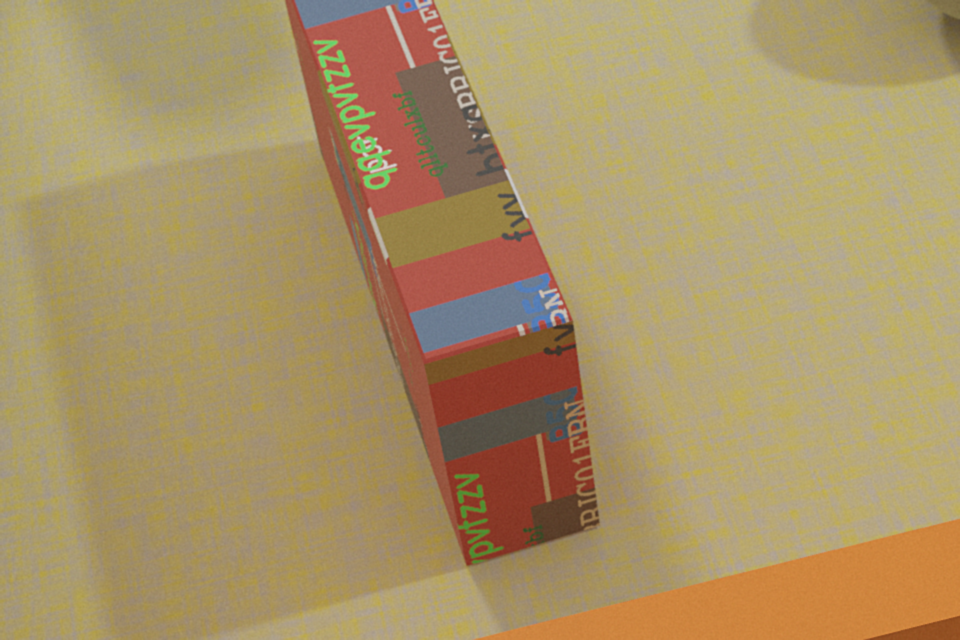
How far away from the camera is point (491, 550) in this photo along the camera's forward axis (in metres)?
0.590

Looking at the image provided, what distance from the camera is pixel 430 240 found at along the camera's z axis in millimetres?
557

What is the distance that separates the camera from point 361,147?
1.914 ft

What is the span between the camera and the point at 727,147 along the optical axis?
2.254ft

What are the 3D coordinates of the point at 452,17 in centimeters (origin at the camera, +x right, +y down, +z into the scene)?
(-0.9, -10.1, 74.4)

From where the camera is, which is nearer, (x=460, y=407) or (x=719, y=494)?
(x=460, y=407)

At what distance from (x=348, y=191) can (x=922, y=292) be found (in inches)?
6.54

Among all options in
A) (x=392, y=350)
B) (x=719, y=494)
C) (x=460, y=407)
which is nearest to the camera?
(x=460, y=407)

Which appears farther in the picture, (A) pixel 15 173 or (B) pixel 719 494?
(A) pixel 15 173

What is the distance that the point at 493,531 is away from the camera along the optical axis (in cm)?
58.4

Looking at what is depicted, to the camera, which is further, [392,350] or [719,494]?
[392,350]

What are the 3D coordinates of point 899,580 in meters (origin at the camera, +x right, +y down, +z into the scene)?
(0.075, 0.047, 0.400)

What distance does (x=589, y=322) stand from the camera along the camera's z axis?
2.118 ft

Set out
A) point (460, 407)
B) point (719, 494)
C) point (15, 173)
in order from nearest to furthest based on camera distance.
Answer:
point (460, 407) → point (719, 494) → point (15, 173)

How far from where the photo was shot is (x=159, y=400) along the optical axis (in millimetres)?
645

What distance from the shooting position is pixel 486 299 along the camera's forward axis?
1.777ft

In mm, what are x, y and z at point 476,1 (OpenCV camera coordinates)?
(-1, -107, 748)

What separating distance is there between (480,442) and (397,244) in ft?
0.176

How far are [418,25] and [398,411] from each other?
10.8 centimetres

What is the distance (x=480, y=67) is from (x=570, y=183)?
6.4 centimetres

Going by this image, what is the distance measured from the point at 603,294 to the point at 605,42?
0.365 ft

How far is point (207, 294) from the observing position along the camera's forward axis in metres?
0.671

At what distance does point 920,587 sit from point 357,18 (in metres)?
0.280
